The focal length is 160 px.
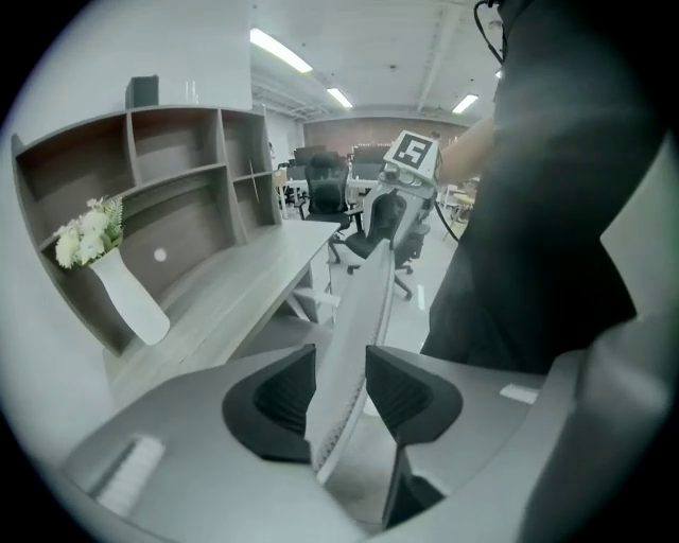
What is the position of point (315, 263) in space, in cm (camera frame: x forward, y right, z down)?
(69.2, -10.1, -3.0)

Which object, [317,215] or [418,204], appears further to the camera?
[317,215]

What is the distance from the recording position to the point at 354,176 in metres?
2.384

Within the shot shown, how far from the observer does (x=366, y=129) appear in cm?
392.4

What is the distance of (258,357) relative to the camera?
0.263ft

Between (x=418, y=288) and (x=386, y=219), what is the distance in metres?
1.342

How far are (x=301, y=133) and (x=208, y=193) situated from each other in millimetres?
5718

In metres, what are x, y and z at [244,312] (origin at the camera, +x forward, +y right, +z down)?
(0.349, -0.228, 0.102)

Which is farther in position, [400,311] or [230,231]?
[400,311]

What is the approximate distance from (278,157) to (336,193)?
3.524 meters

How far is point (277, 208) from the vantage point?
31.46 inches

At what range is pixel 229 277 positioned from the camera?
46.2 cm

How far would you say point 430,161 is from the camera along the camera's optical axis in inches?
7.83

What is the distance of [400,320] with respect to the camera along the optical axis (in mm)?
1159

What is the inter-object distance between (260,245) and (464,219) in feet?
12.771

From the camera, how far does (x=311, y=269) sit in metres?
0.660

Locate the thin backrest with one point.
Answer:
[361, 309]

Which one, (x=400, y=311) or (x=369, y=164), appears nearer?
(x=400, y=311)
